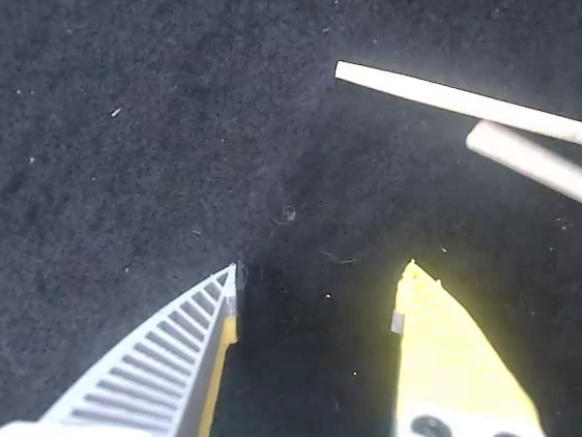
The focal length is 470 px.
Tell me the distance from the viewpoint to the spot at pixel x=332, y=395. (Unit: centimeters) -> about 11.1 cm
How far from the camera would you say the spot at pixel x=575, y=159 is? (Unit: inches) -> about 4.4 in
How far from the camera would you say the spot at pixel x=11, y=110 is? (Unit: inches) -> about 4.4 in
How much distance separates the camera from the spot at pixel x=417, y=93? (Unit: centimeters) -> about 11.1 cm
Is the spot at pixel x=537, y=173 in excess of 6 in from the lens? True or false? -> false
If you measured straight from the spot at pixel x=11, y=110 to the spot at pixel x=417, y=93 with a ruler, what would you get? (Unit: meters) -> about 0.095 m
